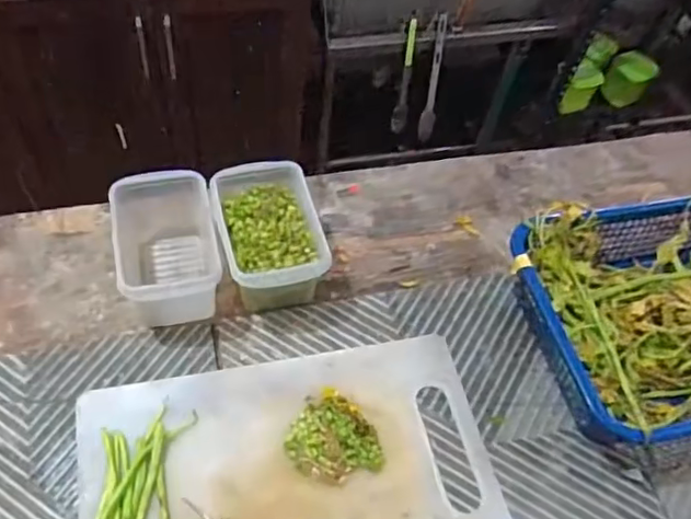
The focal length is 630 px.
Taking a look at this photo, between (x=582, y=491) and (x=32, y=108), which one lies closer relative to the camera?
(x=582, y=491)

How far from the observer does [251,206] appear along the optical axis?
28.00 inches

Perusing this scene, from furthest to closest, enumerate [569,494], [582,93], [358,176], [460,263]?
[582,93]
[358,176]
[460,263]
[569,494]

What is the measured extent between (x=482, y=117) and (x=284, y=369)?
116.3cm

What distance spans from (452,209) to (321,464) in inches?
15.02

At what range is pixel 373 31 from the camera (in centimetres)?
142.0

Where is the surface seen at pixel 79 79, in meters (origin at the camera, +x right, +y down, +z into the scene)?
(-0.587, -0.390, 1.358)

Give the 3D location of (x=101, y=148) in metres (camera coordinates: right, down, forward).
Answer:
(-0.577, -0.257, 1.448)

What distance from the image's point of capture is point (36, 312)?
688 millimetres

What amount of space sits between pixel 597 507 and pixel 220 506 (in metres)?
0.366

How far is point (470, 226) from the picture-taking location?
81.0 centimetres

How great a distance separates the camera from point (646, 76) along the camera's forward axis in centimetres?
169.3

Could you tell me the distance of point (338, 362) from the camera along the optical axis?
67.0 cm

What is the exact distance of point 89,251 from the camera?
2.425ft

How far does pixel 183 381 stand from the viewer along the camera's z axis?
0.641m

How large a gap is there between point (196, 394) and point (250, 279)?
0.431ft

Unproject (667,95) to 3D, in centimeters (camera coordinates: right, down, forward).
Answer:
(97.5, -49.3, 206.6)

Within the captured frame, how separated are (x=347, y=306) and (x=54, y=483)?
358 millimetres

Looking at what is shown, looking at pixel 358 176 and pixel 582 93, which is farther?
pixel 582 93

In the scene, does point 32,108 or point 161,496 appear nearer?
point 161,496

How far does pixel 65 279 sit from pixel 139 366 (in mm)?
154

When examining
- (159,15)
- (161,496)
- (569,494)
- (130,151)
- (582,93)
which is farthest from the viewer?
(582,93)

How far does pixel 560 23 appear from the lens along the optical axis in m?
1.518
